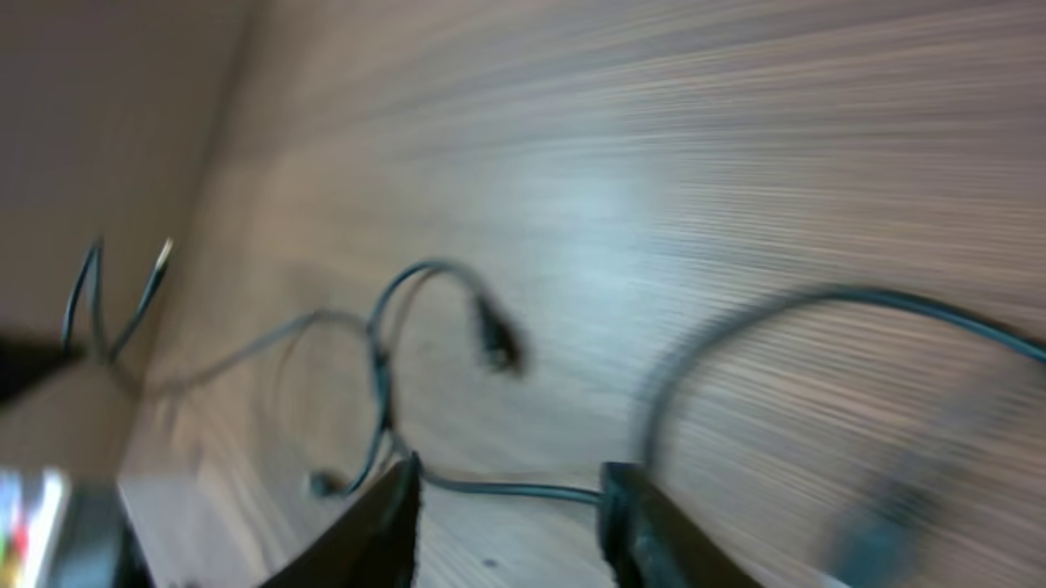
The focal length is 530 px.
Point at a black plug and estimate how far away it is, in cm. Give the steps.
Pixel: (499, 340)
Opposite edges: (491, 304), (507, 369)
Apparent size = √((507 - 491)² + (369 - 304)²) = 67 px
Actual size ≈ 4.1 cm
Depth = focal length · actual size / apparent size = 530 · 4.1 / 67 = 32.4 cm
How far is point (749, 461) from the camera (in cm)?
20.4
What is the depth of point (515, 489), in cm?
27.9
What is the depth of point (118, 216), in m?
0.763
